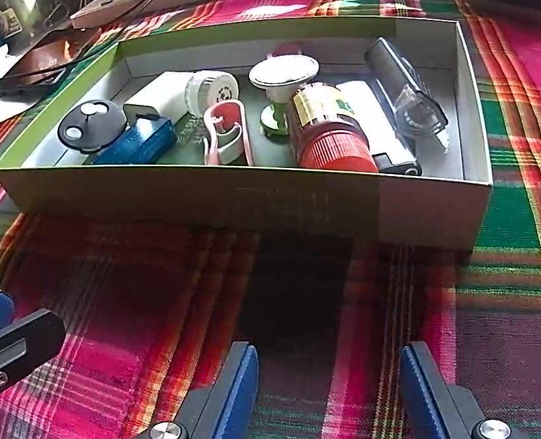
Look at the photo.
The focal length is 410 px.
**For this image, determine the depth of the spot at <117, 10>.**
0.456 meters.

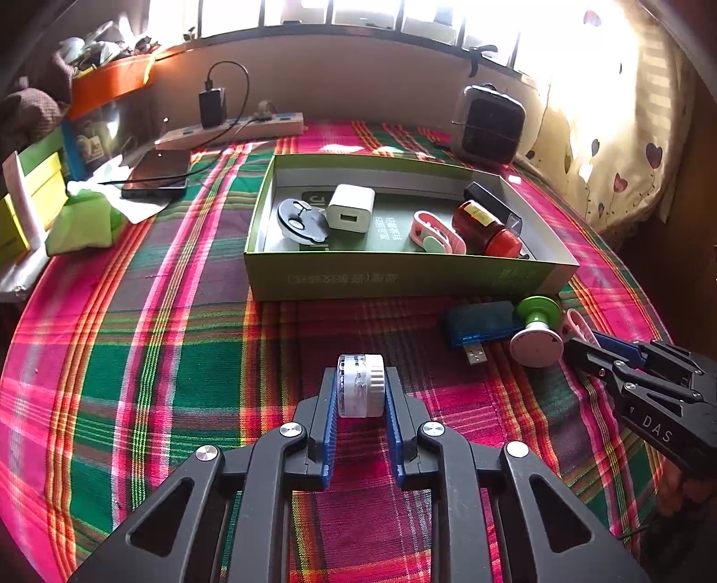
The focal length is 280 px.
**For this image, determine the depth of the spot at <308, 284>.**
0.146 meters.

